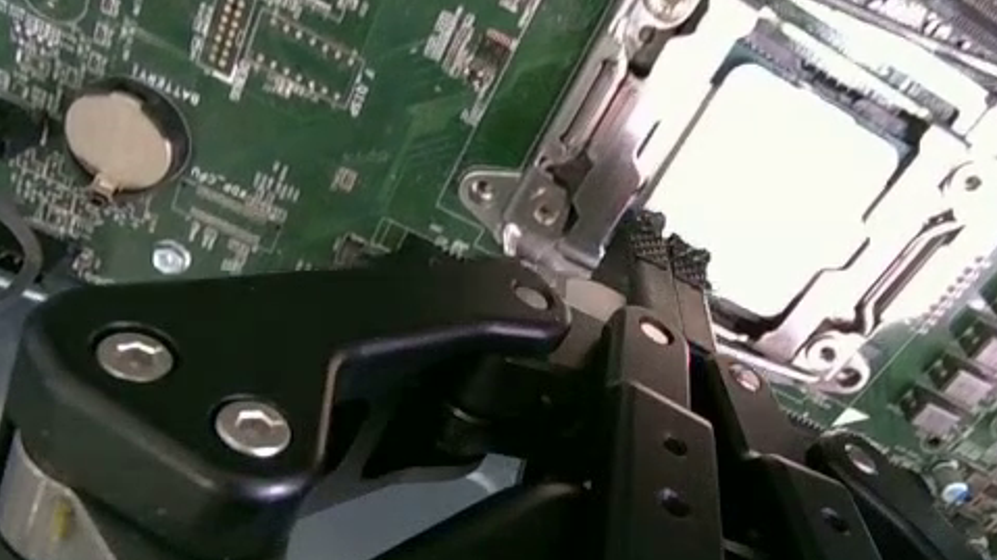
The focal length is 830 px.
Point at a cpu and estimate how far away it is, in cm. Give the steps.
Pixel: (775, 182)
Edges: (714, 289), (824, 100)
Apparent span = √((824 − 714)² + (289 − 100)²) = 219 px
Actual span ≈ 4.3 cm
Distance = focal length × actual span / apparent span = 830 × 4.3 / 219 = 16.3 cm
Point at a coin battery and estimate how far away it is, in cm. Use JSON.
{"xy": [121, 134], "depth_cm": 15.6}
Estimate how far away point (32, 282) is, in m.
0.162
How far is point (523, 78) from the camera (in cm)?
15.6
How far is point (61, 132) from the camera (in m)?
0.162
